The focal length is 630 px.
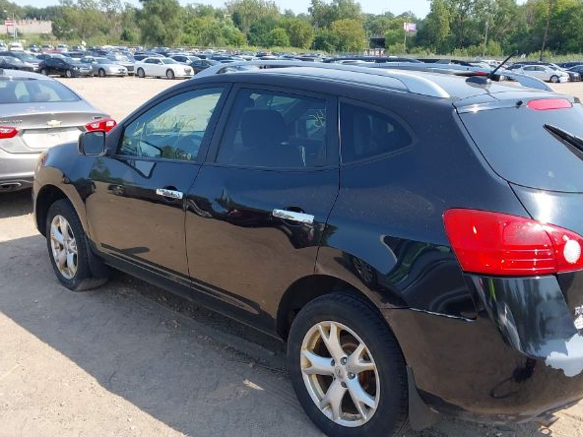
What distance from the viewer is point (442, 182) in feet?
8.78

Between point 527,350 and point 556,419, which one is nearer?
point 527,350

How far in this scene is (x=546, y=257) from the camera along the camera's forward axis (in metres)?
2.48

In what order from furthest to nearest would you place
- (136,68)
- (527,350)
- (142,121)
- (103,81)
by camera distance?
(136,68)
(103,81)
(142,121)
(527,350)

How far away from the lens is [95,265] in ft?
16.4

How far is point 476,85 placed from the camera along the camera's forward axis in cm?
324

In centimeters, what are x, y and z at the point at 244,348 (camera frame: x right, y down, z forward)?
(-31, 87, 419)

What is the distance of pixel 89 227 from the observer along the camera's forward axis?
4.83 m

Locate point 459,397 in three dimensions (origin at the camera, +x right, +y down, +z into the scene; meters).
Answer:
(0.70, 0.75, 2.61)

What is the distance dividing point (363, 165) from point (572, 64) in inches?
2423

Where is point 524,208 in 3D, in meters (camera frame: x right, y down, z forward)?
(0.93, -0.04, 2.53)

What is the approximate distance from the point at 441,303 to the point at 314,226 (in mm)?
761

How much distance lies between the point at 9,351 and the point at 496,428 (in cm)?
310

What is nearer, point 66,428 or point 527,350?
point 527,350

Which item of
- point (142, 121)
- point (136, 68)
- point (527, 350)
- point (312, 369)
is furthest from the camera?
point (136, 68)

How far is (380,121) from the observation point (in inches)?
119

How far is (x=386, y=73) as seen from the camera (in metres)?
3.47

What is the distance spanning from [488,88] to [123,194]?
2.50 metres

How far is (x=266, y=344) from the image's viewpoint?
4243 mm

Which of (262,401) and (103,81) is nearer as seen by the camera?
(262,401)

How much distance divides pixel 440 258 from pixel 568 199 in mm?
616

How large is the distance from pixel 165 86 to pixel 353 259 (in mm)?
31863

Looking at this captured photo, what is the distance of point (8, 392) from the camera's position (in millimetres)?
3683
